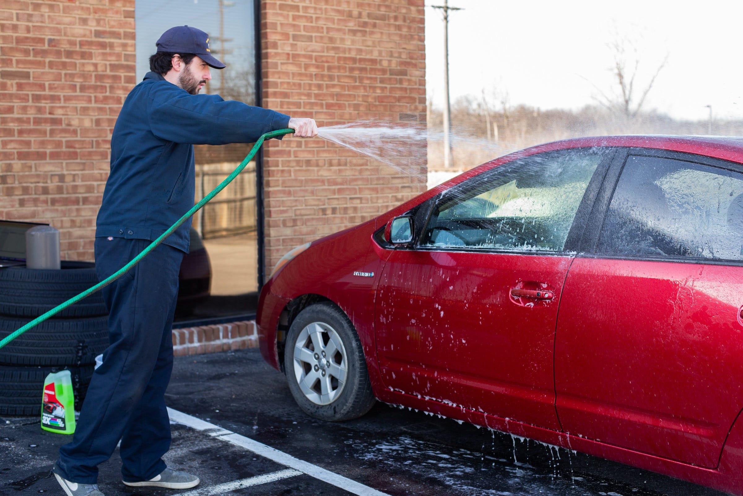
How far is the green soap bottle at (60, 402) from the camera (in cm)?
458.6
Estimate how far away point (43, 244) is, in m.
5.01
